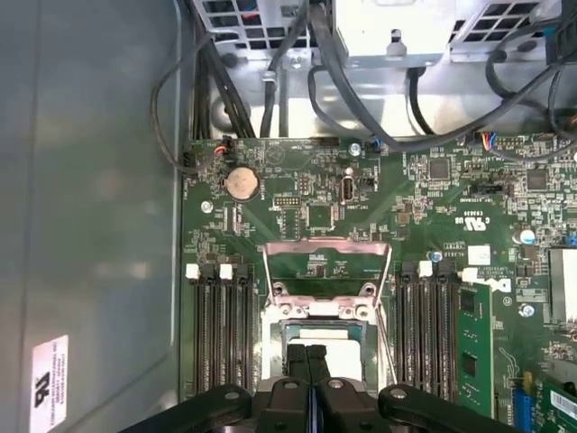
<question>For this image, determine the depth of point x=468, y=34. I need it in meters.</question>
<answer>0.221</answer>
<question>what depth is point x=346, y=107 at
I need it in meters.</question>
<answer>0.241</answer>
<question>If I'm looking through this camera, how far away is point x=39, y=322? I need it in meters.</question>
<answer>0.113</answer>
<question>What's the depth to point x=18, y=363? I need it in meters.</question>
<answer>0.105</answer>
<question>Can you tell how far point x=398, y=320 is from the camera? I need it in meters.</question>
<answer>0.215</answer>
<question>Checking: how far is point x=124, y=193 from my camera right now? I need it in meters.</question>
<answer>0.165</answer>
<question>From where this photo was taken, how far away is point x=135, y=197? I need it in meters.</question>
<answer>0.176</answer>
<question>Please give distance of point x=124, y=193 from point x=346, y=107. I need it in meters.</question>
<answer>0.152</answer>
